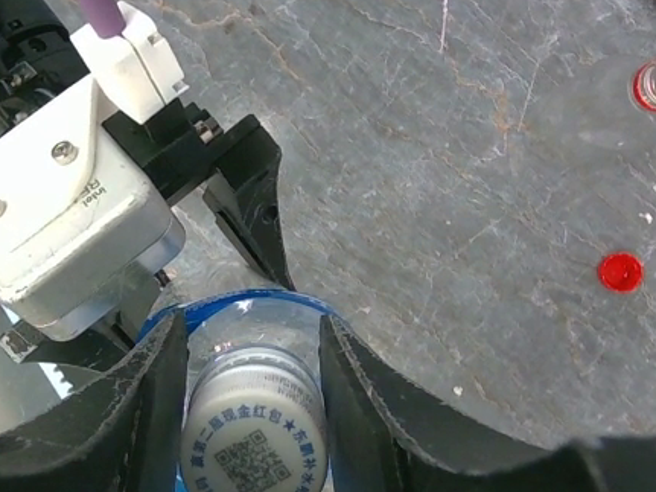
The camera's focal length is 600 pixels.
Input: Identify the one nearer the gripper fingertips: the white cap at column 254, row 447 or the red cap at column 620, row 271. Answer in JSON.
Output: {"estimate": "white cap"}
